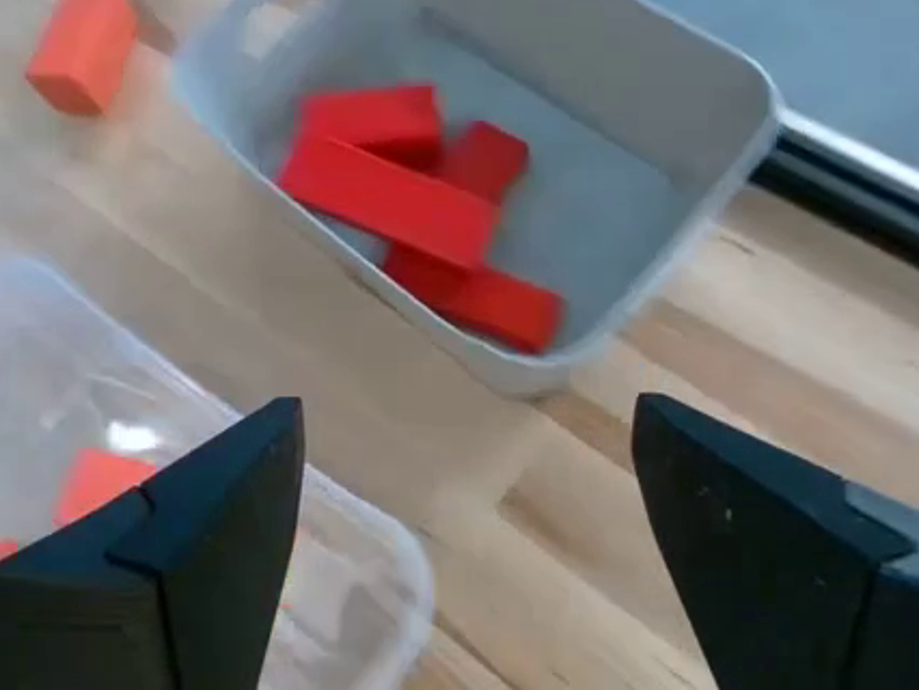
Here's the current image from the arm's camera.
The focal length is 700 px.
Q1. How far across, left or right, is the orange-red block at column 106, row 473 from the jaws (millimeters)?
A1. left by 125 mm

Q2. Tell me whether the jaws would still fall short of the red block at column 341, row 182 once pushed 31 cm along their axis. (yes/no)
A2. no

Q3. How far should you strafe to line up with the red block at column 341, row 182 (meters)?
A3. left by 0.039 m

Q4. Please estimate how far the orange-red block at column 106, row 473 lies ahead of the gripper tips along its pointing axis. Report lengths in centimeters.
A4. approximately 12.8 cm

